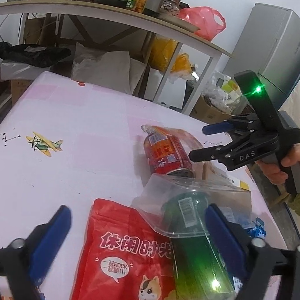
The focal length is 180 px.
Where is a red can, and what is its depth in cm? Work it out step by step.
Pixel: (164, 154)
Opposite edges: (148, 163), (185, 151)
Span in the image = sqrt((185 - 148)**2 + (163 - 151)**2) = 39 px
True span ~ 5.9 cm
Distance = focal length * true span / span in the image = 180 * 5.9 / 39 = 27.2 cm
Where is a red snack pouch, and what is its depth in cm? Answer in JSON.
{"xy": [126, 270], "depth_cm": 17.4}
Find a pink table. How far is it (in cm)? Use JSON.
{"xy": [51, 163], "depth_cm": 25.3}
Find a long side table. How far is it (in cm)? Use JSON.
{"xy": [80, 11], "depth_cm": 45.0}
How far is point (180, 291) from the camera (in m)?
0.146
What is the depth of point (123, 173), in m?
0.291
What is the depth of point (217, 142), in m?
0.481
